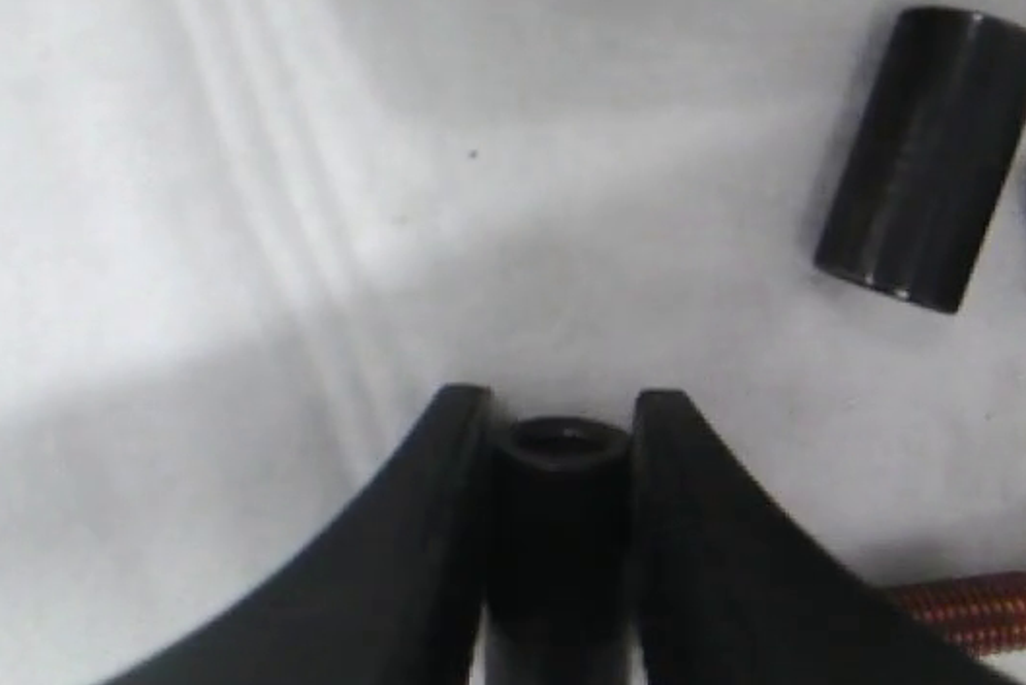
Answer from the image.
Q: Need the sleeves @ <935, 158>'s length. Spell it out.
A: Three centimetres
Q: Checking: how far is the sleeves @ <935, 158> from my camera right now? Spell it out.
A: Eleven centimetres
